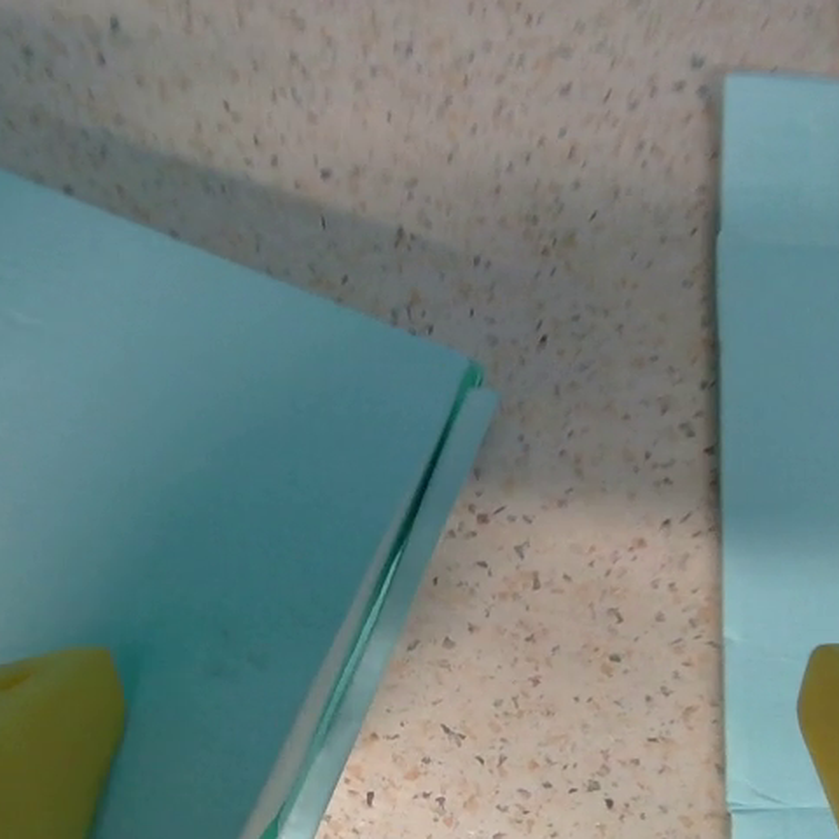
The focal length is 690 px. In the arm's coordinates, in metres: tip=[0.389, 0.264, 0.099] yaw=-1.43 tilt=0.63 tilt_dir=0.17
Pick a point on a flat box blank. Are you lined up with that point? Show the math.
Flat box blank: at (832, 437)
Where the gripper would land if lowered vertically: (463, 616)
Error right in the picture ≈ 0.097 m
Error up in the picture ≈ 0.045 m
Picture right, in the arm's axes = (cos(yaw), sin(yaw)) = (cos(-1.43), sin(-1.43)) = (0.140, -0.990)
Picture up, in the arm's axes = (-sin(yaw), cos(yaw)) = (0.990, 0.140)
Move = error right × picture right + error up × picture up = 0.097 × (0.140, -0.990) + 0.045 × (0.990, 0.140) = (0.058, -0.090) m
Goal = tip + move = (0.389, 0.264) + (0.058, -0.090) = (0.447, 0.174) m
Length of the move = √(0.058² + (-0.090)²) = 0.107 m
Lined up (within 0.02 m)? 0.107 ≥ 0.02, so no
